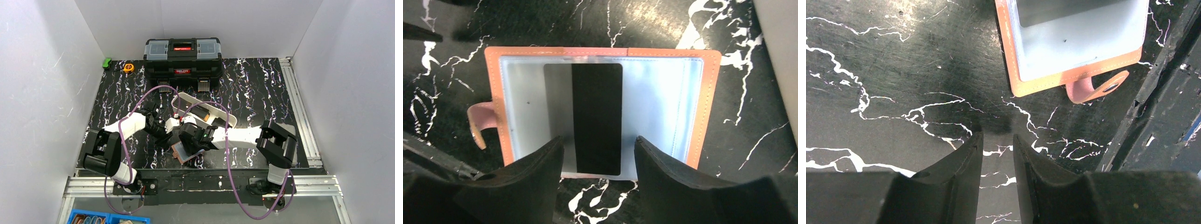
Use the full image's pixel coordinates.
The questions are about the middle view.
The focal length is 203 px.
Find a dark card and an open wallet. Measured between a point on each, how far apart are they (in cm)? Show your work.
Dark card: at (596, 116), depth: about 15.2 cm
Open wallet: at (708, 93), depth: about 14.0 cm
Gap in the image plane: about 8.0 cm
Depth gap = 15.2 - 14.0 = 1.2 cm
Distance = sqrt(gap in the image plane^2 + depth gap^2) = sqrt(8.0^2 + 1.2^2) = 8.1 cm
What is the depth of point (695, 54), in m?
0.132
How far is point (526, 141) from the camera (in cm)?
16.4
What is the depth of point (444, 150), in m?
0.182
